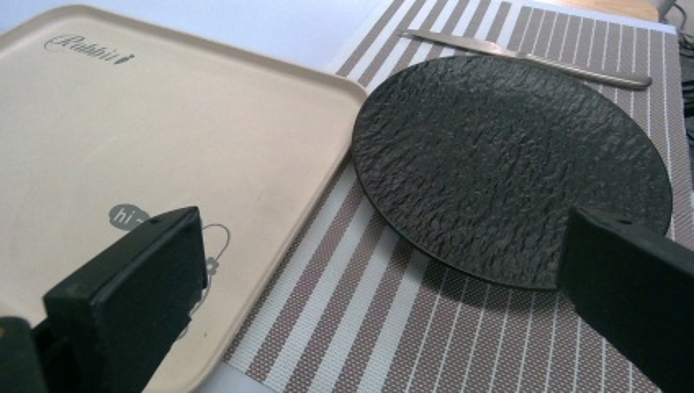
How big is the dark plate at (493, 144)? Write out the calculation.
Physical size ~ 20.6 cm
Opposite edges: (358, 122), (668, 225)
Apparent size = sqrt((668 - 358)**2 + (225 - 122)**2) = 327 px
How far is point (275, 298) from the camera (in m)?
0.211
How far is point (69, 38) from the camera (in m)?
0.361
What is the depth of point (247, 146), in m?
0.278
